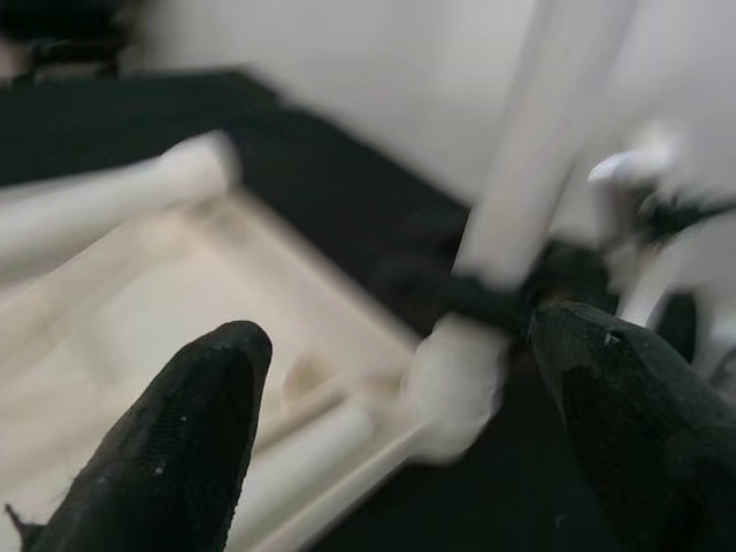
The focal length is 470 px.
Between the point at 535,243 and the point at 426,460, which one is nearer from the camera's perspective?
the point at 535,243

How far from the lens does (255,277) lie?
1.190 feet

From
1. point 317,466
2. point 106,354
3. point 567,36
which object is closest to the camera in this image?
point 567,36

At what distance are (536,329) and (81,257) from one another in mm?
340

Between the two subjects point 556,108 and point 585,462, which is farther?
point 556,108

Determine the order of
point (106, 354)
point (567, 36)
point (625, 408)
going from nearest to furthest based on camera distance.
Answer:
point (625, 408)
point (567, 36)
point (106, 354)

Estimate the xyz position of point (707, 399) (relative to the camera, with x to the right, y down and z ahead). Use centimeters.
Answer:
(4.5, 1.7, 6.2)

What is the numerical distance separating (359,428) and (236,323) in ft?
0.60

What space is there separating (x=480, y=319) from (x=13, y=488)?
0.758 feet

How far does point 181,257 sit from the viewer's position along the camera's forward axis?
14.58 inches

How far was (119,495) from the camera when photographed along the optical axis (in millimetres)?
56

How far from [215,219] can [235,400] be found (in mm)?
341

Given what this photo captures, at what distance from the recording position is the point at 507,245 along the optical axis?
20.6cm

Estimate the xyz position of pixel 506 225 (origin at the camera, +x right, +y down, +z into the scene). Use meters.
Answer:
(0.059, -0.021, 0.203)

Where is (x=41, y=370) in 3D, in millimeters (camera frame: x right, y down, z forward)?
(-194, 56, 271)

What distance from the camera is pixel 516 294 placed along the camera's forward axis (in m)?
0.21

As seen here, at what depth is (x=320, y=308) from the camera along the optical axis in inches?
13.50

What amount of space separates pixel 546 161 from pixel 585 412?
0.13m

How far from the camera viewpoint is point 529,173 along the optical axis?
0.19m

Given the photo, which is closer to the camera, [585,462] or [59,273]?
[585,462]

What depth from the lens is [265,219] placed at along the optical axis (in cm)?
45.5

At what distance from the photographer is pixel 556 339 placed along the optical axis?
88 mm

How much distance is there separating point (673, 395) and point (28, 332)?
0.34 m
